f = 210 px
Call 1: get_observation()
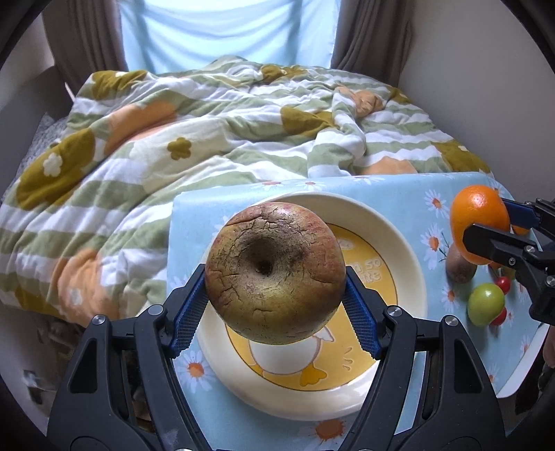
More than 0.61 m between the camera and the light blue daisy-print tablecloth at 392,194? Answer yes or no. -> no
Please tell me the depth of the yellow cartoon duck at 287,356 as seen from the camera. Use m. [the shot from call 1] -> Maybe 0.14 m.
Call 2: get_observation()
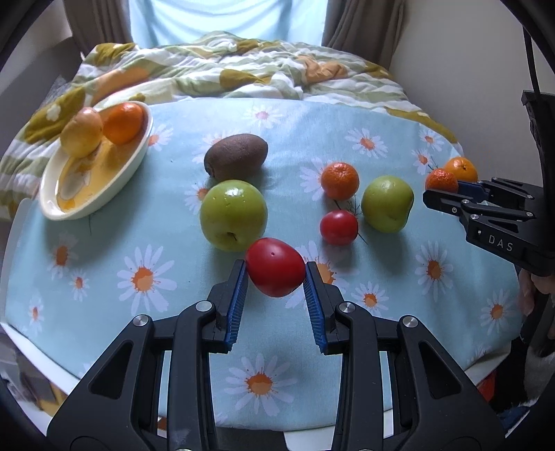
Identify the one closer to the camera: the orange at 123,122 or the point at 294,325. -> The point at 294,325, it seems.
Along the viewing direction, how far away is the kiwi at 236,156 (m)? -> About 0.19 m from the camera.
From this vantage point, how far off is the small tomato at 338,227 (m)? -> 0.17 m from the camera.
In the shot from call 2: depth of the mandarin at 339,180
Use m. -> Its depth is about 0.19 m.
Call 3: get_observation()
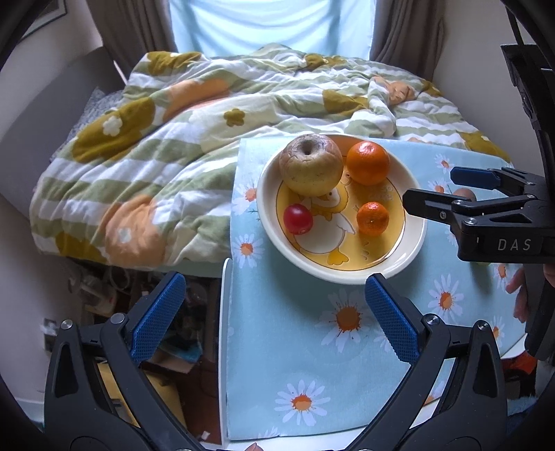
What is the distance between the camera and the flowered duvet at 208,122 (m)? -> Depth: 0.58 m.
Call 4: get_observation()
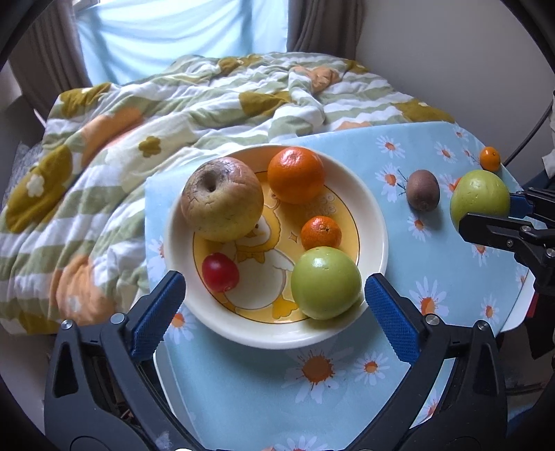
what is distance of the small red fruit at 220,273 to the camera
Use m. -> 0.16 m, roughly.
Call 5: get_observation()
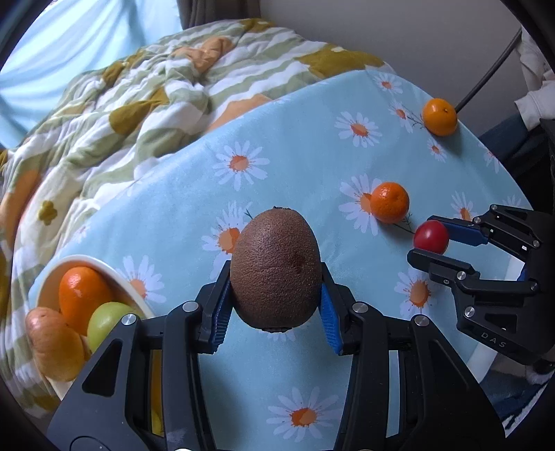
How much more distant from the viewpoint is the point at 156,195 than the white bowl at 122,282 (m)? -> The point at 156,195 sits 0.07 m further back.
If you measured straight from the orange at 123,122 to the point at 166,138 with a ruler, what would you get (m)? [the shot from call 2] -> Somewhere around 0.06 m.
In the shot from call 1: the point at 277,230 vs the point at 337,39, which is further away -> The point at 337,39 is the farther one.
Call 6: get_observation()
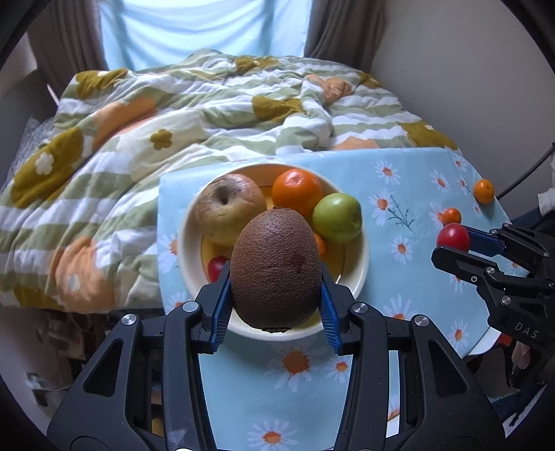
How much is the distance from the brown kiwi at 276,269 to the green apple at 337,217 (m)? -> That's roughly 0.12 m.
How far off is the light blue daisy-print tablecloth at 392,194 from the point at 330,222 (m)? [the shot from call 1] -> Roughly 0.12 m.
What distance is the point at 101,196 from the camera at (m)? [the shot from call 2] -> That's 0.16 m.
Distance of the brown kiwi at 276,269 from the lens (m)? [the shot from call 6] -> The brown kiwi at 276,269 sits about 0.09 m away.
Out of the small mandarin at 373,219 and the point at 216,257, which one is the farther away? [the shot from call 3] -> Probably the point at 216,257.
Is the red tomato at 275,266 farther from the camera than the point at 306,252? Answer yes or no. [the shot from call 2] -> no
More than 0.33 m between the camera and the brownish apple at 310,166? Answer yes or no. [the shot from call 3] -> no
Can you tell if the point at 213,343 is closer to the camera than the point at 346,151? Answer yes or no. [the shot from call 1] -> yes
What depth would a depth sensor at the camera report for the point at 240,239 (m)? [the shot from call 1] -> 0.09 m from the camera.
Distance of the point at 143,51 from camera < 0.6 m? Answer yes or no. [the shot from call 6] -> no
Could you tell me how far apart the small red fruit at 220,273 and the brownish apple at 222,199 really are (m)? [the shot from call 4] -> It comes to 0.06 m.
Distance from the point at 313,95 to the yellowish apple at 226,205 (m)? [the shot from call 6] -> Roughly 0.64 m in a straight line.
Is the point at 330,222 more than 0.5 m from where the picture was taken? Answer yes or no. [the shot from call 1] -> no
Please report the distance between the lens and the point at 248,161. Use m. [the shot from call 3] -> Around 0.30 m.
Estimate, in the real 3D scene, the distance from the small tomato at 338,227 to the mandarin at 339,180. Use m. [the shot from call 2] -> It comes to 0.04 m.
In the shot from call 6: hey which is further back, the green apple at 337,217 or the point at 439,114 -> It's the point at 439,114.
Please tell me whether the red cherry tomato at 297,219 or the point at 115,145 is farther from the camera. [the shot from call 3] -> The point at 115,145, it's more distant.
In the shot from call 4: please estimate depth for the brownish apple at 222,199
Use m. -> I'd say 0.15 m.
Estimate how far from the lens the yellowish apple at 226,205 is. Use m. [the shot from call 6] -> Around 0.19 m.
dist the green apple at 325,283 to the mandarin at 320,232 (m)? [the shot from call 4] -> About 0.05 m.
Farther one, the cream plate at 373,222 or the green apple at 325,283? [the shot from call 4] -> The cream plate is the more distant one.
